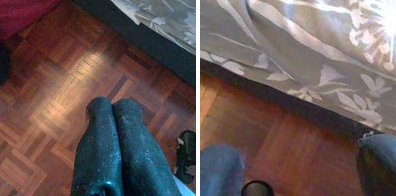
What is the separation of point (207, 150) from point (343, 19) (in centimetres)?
21.7

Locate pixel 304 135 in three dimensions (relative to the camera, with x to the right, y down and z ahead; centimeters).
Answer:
(1.2, 7.6, 66.8)

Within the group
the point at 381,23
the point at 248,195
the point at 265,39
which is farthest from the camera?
the point at 248,195

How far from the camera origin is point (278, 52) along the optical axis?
0.34m

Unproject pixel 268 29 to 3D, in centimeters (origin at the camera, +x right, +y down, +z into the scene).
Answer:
(-2.7, -6.1, 30.7)

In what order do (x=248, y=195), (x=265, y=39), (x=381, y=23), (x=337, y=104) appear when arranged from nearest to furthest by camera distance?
1. (x=381, y=23)
2. (x=265, y=39)
3. (x=337, y=104)
4. (x=248, y=195)

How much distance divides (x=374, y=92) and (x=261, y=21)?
0.13 metres

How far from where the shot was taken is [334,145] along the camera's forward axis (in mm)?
666

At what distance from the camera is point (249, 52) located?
0.41m

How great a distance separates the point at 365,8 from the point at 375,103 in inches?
5.01

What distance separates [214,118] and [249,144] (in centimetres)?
8.7

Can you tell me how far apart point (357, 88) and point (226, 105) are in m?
0.39

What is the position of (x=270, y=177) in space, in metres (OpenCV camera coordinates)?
(-0.056, 0.160, 0.658)

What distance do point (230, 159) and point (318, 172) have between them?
0.59 metres

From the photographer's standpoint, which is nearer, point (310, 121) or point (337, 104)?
point (337, 104)

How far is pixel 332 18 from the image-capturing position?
280 millimetres

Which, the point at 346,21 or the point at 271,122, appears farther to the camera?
the point at 271,122

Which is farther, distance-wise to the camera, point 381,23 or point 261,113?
point 261,113

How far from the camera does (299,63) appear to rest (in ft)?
1.14

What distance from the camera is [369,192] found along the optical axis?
0.10 metres

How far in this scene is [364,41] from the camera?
28.1cm

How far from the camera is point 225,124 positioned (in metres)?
0.67

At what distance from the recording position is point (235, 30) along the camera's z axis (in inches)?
13.88
